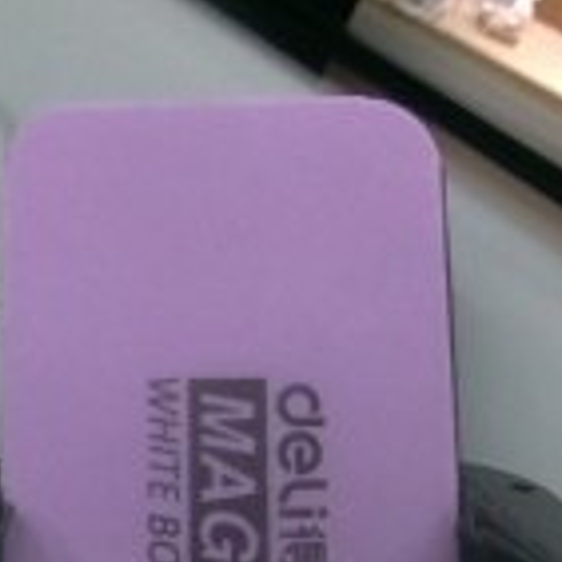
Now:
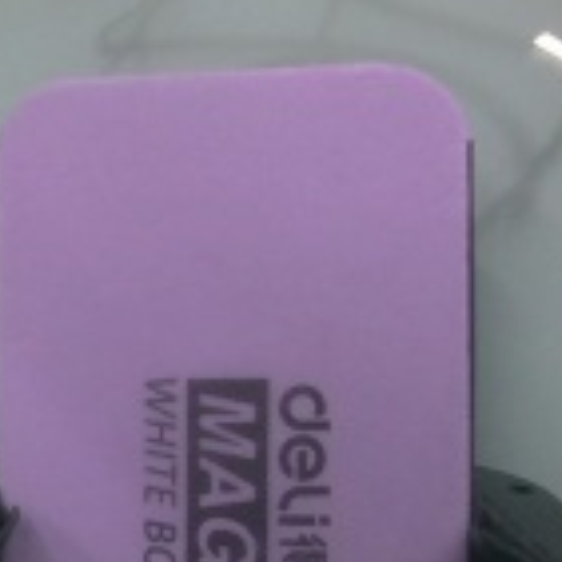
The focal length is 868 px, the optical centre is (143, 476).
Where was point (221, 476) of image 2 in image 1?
moved
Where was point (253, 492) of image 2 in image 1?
moved
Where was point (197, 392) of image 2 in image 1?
moved
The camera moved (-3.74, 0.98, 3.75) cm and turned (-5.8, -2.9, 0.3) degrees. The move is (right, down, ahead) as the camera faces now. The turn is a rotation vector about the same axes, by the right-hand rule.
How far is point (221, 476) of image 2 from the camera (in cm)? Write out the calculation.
Same point in image 1: it moved, so can't triangulate
Depth ≈ 9.0 cm
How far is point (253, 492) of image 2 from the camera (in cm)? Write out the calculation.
Same point in image 1: it moved, so can't triangulate
Depth ≈ 9.0 cm
